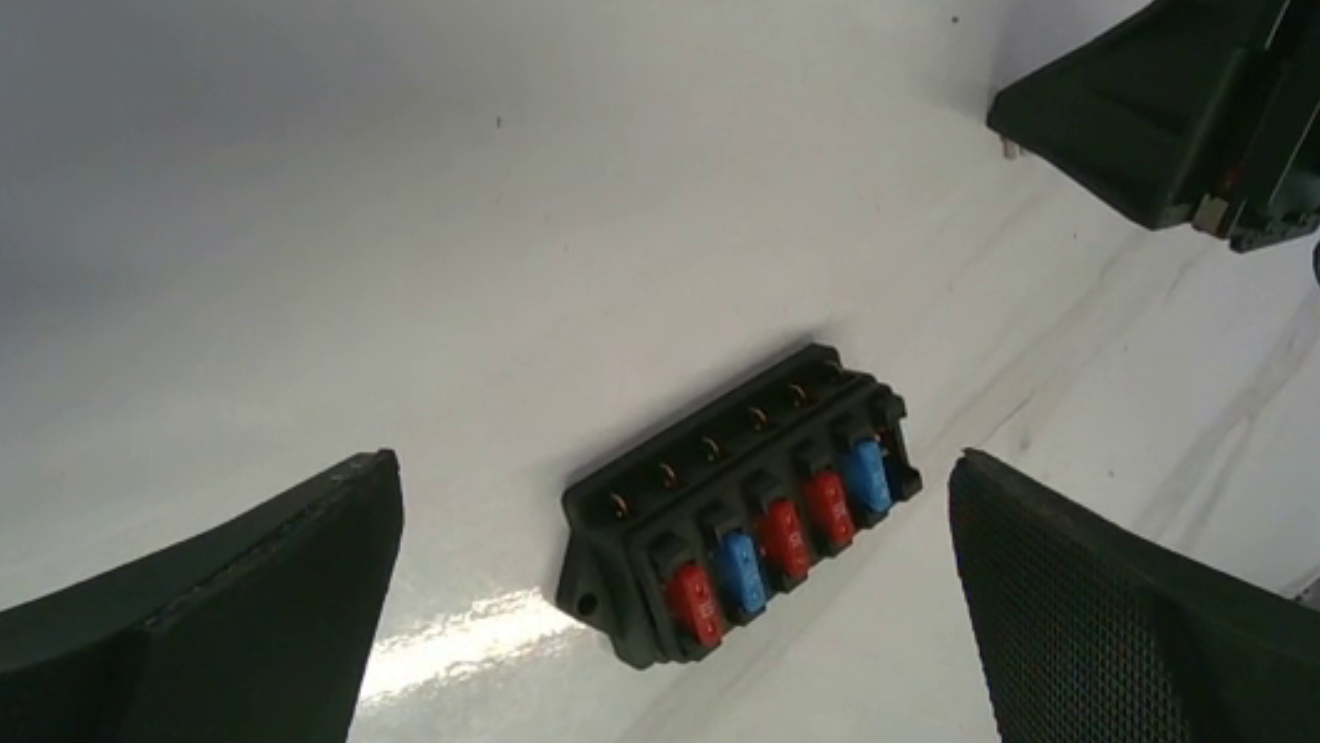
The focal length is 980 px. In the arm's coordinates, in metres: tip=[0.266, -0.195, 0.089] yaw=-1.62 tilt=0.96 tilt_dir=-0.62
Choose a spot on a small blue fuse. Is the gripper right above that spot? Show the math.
Small blue fuse: at (742, 585)
Going straight down, the gripper lands at: (420, 397)
Gap right in the picture ≈ 0.061 m
Gap up in the picture ≈ -0.046 m
Picture right, in the arm's axes = (cos(yaw), sin(yaw)) = (cos(-1.62), sin(-1.62)) = (-0.049, -0.999)
Picture up, in the arm's axes = (-sin(yaw), cos(yaw)) = (0.999, -0.049)
Move = gap right * picture right + gap up * picture up = 0.061 * (-0.049, -0.999) + (-0.046) * (0.999, -0.049) = (-0.049, -0.059) m
Target = tip + move = (0.266, -0.195) + (-0.049, -0.059) = (0.217, -0.254) m
Length of the move = sqrt((-0.049)^2 + (-0.059)^2) = 0.077 m
Lined up (within 0.02 m)? 0.077 >= 0.02, so no
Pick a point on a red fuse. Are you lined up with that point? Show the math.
Red fuse: at (692, 602)
Going straight down, the gripper lands at: (420, 397)
Gap right in the picture ≈ 0.047 m
Gap up in the picture ≈ -0.047 m
Picture right, in the arm's axes = (cos(yaw), sin(yaw)) = (cos(-1.62), sin(-1.62)) = (-0.049, -0.999)
Picture up, in the arm's axes = (-sin(yaw), cos(yaw)) = (0.999, -0.049)
Move = gap right * picture right + gap up * picture up = 0.047 * (-0.049, -0.999) + (-0.047) * (0.999, -0.049) = (-0.049, -0.045) m
Target = tip + move = (0.266, -0.195) + (-0.049, -0.045) = (0.217, -0.240) m
Length of the move = sqrt((-0.049)^2 + (-0.045)^2) = 0.067 m
Lined up (within 0.02 m)? 0.067 >= 0.02, so no
